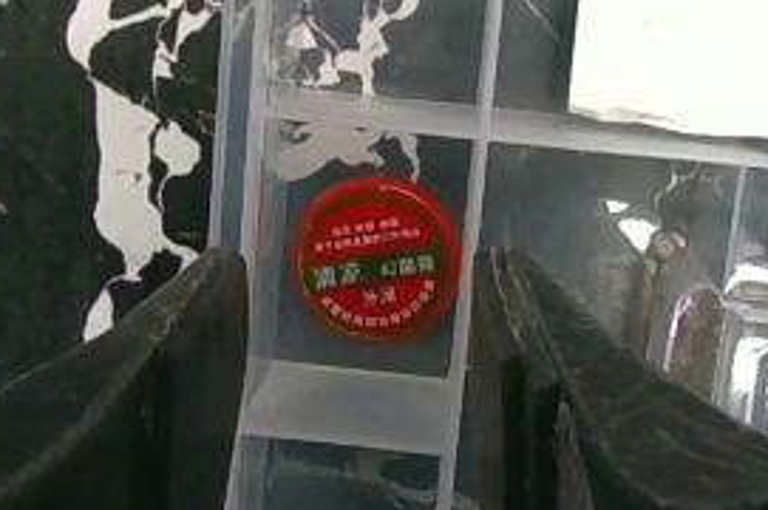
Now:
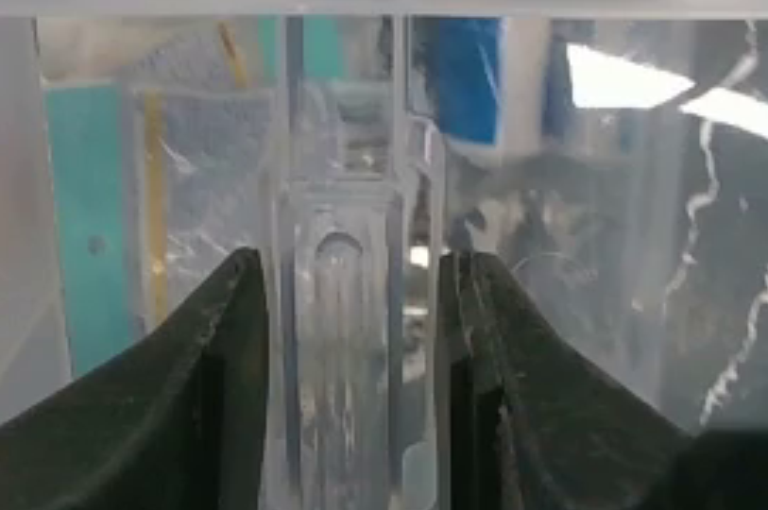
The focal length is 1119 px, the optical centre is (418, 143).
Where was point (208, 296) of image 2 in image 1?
on the gripper
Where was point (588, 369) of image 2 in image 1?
on the gripper
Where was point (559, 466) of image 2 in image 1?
on the gripper
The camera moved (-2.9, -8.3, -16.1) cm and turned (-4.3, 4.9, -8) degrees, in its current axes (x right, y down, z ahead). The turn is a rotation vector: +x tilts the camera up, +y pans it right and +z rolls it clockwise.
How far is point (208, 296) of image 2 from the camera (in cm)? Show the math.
Match in image 1: it moves with the camera, so can't triangulate
Depth: about 12.1 cm
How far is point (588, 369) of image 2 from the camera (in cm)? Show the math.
Match in image 1: it moves with the camera, so can't triangulate
Depth: about 9.9 cm
